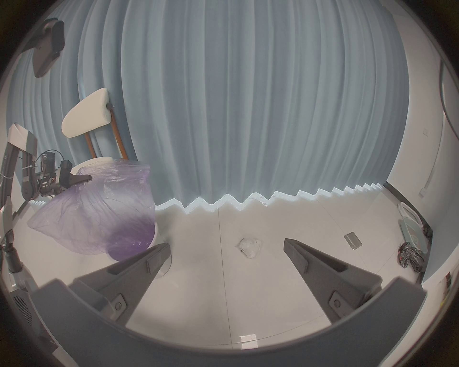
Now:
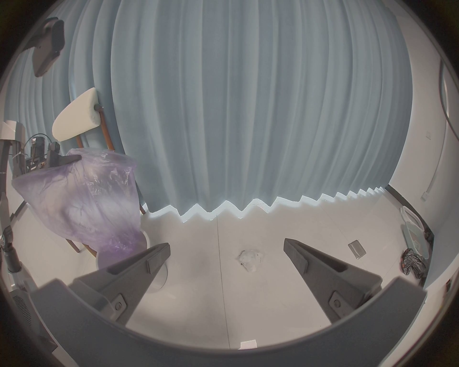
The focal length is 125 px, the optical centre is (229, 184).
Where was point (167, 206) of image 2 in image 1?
[172, 199]
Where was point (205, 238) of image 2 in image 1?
[207, 228]
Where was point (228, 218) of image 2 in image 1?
[228, 210]
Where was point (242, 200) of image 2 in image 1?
[241, 193]
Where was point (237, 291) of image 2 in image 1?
[237, 276]
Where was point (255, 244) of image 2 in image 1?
[254, 234]
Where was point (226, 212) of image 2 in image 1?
[226, 205]
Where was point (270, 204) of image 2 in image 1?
[268, 198]
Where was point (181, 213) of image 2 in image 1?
[184, 205]
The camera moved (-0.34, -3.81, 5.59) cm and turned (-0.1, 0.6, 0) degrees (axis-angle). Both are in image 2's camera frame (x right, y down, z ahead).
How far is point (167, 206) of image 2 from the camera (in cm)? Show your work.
Match in image 1: (172, 199)
Lens distortion: too large to triangulate
Depth ≈ 79.8 cm
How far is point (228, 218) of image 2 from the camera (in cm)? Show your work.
Match in image 1: (228, 210)
Lens distortion: small
With the camera's turn undone = (228, 210) rotated by (0.1, -0.6, 0) degrees = (227, 210)
Disparity in y = 210 - 218 = -8 px, too small to triangulate
Depth ≈ 73.9 cm
